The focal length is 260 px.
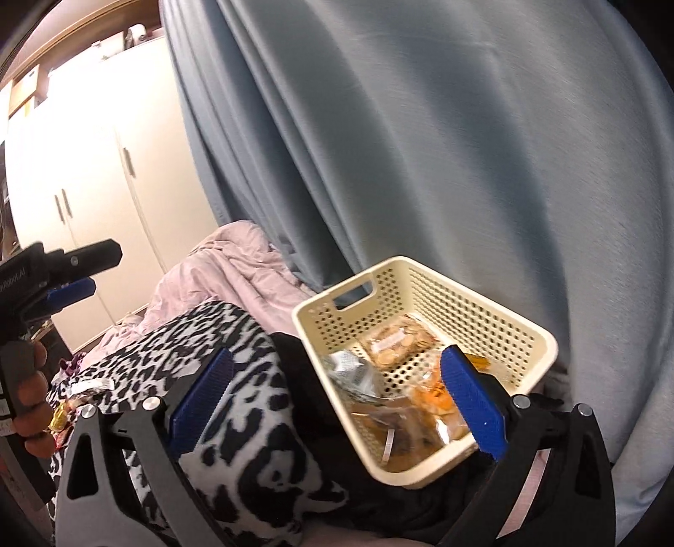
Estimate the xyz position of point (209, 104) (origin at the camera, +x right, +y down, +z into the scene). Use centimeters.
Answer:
(-37.8, -51.6, 58.9)

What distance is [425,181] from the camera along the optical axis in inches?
9.58

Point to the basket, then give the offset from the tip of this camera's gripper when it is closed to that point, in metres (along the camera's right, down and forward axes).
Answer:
(426,290), offset (0.133, -0.014, 0.234)

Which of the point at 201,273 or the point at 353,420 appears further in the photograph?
the point at 201,273

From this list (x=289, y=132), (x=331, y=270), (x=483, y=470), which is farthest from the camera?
(x=331, y=270)

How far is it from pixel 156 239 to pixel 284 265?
80.9 centimetres

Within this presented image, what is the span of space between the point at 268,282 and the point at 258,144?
0.48 m

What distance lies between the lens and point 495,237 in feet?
0.69

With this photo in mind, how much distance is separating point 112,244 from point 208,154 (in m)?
1.26

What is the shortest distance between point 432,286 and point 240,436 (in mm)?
295

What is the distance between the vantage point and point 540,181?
0.17 meters

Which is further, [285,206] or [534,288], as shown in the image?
[285,206]

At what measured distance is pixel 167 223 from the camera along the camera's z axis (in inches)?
44.80

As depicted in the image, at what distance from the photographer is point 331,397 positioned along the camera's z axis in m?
0.21

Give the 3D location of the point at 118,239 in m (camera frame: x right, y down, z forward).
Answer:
(-1.142, -0.191, 1.004)

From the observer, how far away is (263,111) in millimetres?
387

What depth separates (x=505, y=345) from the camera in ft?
0.76

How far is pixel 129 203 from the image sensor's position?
1.00 meters
